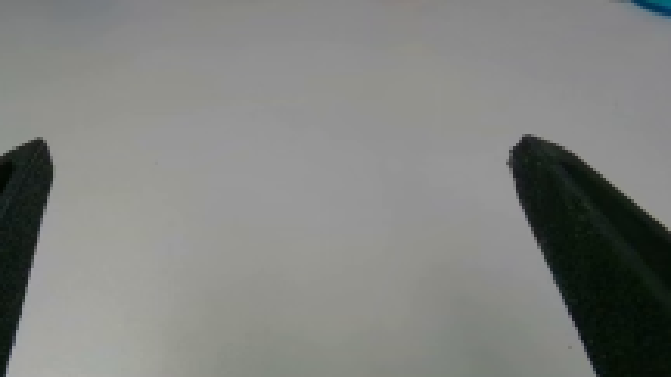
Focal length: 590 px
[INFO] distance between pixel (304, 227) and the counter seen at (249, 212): 2.9 cm
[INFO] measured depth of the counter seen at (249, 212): 28.8 cm
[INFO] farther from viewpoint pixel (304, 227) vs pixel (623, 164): pixel (623, 164)
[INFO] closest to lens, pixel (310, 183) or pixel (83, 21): pixel (310, 183)
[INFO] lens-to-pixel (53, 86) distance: 35.6 cm
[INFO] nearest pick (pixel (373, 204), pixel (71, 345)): pixel (71, 345)
